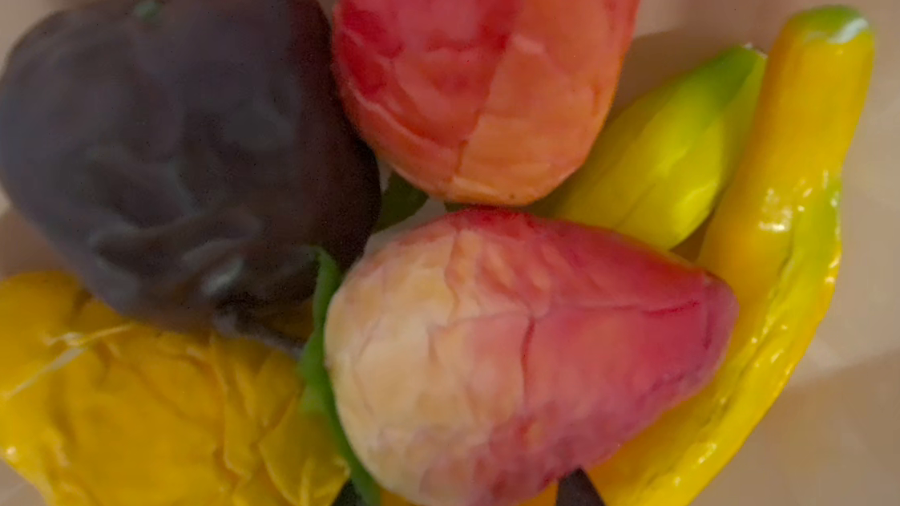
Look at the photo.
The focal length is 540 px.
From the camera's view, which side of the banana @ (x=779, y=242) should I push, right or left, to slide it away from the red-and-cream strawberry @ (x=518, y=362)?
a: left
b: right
a
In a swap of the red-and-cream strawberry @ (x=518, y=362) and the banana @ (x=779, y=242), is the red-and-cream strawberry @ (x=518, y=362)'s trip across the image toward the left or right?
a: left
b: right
b
